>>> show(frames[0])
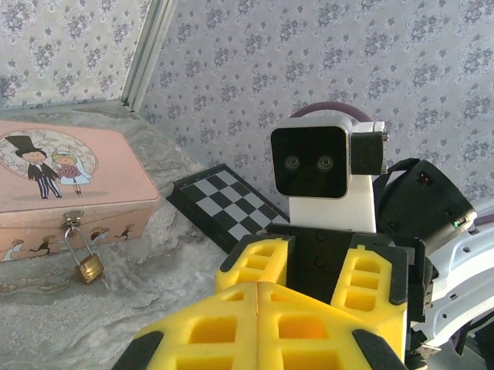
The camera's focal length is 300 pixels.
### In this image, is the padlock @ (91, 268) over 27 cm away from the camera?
Yes

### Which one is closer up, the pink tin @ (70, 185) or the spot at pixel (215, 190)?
The pink tin @ (70, 185)

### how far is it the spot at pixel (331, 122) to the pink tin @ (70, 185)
35.4 cm

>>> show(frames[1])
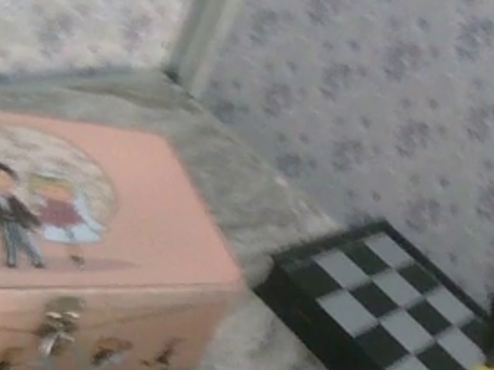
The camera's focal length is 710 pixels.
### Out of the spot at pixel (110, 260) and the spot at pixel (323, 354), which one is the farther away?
The spot at pixel (323, 354)

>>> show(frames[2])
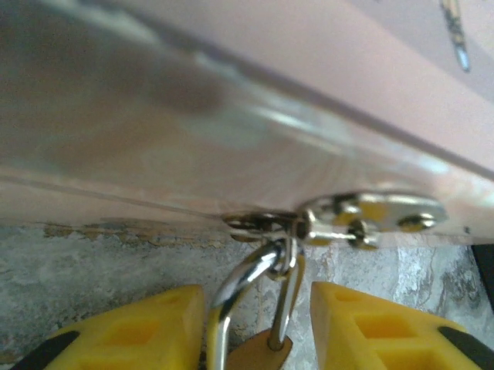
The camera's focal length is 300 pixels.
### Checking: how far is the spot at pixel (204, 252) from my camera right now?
10.4 cm

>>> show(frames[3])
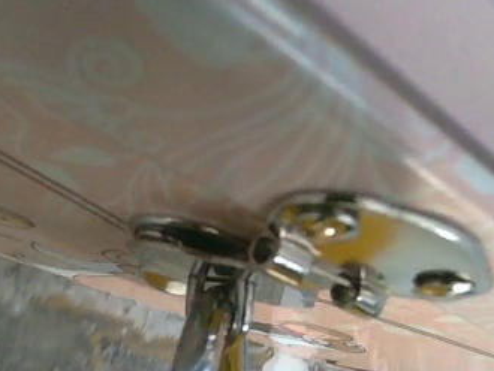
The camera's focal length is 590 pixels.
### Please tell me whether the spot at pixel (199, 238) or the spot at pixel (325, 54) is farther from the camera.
The spot at pixel (199, 238)

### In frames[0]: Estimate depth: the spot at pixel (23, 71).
56.0 cm

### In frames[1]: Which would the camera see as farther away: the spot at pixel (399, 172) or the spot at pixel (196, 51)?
The spot at pixel (196, 51)

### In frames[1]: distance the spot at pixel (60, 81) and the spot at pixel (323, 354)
41.3 cm

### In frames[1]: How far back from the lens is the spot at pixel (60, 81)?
78.3 cm

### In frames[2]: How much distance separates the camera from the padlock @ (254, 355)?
8.3 cm

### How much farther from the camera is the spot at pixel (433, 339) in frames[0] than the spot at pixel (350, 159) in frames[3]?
32.7 cm

